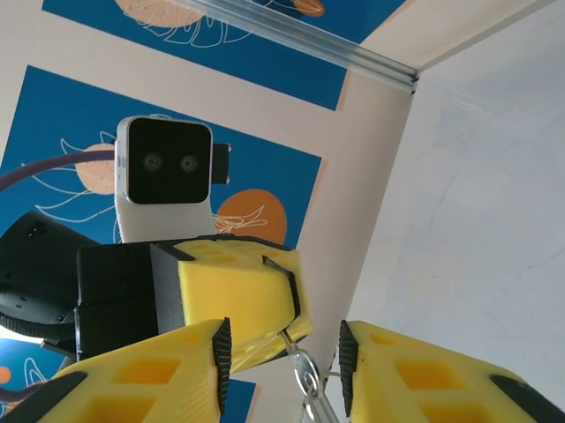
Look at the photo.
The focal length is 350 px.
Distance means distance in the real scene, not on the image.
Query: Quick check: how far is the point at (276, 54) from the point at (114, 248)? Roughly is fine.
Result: 69cm.
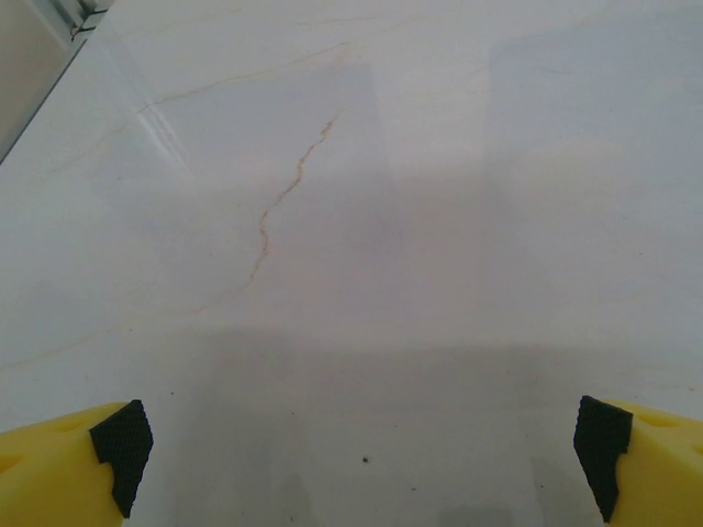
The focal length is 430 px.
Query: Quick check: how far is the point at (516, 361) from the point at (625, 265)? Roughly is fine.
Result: 5cm.
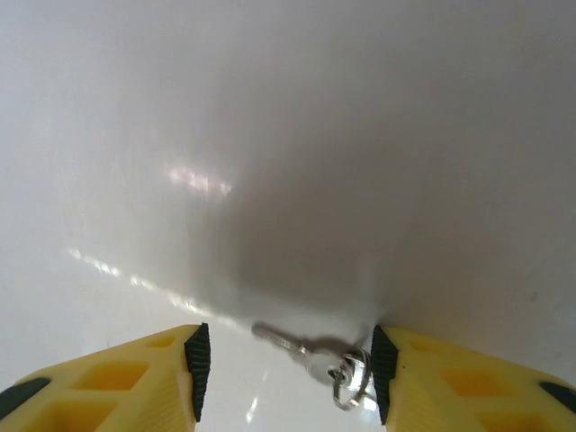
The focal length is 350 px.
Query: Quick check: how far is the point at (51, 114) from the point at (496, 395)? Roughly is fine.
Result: 12cm.
